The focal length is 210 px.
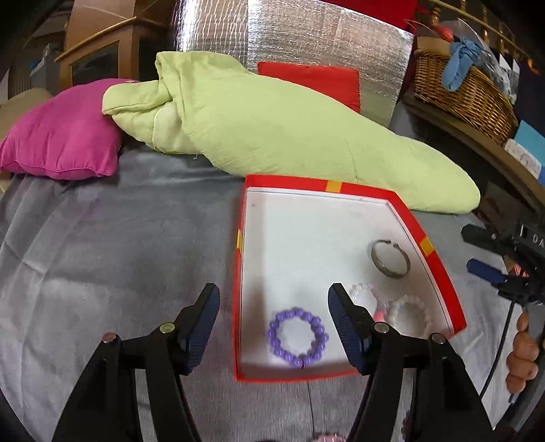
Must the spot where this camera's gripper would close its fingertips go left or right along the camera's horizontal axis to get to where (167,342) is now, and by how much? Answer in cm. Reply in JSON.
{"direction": "left", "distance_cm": 4.0}

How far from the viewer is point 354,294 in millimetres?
207

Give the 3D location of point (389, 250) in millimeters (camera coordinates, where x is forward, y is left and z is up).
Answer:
(256, -162, -24)

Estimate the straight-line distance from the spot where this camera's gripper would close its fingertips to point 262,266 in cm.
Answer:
9.5

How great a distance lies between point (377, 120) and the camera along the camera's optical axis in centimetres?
75.4

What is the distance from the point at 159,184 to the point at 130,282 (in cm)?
20.9

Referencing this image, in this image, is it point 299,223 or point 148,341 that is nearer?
point 148,341

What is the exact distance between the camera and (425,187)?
323 millimetres

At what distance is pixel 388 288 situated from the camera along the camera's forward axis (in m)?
0.215

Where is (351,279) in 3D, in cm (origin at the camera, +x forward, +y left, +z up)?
(22.2, -9.0, -5.3)

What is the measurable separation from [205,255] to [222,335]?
96 millimetres

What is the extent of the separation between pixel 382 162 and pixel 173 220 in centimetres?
34.6

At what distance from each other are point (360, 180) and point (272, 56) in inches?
27.02

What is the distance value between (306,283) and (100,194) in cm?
39.7

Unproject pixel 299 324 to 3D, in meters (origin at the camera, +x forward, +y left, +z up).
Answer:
(0.182, -0.026, -0.086)

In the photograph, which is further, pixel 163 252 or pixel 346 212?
pixel 346 212

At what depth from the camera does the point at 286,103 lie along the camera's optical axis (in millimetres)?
270

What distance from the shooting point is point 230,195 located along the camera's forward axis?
316mm

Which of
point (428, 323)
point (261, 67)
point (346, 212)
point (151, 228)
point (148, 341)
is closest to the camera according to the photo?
point (148, 341)

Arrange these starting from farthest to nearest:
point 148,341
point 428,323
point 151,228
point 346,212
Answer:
1. point 346,212
2. point 151,228
3. point 428,323
4. point 148,341

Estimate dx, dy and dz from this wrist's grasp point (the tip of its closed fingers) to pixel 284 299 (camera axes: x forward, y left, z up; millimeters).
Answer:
(70, -12, -31)

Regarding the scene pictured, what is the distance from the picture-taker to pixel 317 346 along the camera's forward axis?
0.547 feet

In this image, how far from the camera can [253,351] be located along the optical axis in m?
0.161

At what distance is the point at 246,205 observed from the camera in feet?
0.949

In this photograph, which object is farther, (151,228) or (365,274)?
(151,228)

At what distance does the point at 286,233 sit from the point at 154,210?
0.654 ft

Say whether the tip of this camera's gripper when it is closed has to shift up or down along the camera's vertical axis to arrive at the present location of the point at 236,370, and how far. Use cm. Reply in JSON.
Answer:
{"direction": "down", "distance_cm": 6.6}
